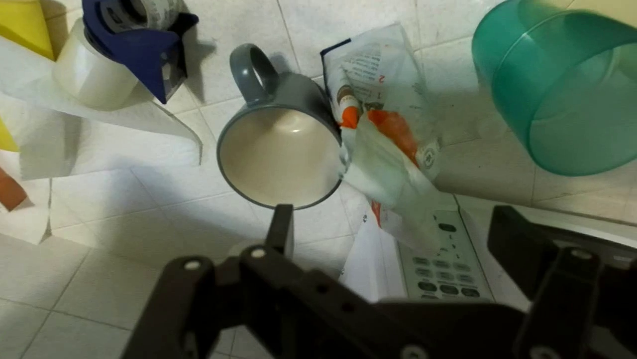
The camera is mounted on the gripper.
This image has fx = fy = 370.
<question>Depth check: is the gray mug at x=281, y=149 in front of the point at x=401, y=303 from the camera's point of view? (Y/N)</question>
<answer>N</answer>
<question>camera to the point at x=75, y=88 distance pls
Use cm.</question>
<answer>29.1 cm or so.</answer>
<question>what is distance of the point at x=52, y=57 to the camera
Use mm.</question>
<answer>It's about 307 mm away.</answer>
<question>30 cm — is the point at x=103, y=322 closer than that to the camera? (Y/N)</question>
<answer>N</answer>
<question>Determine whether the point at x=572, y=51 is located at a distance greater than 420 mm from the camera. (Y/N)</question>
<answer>N</answer>
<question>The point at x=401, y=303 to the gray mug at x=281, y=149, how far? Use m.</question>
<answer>Just about 0.253 m.</answer>
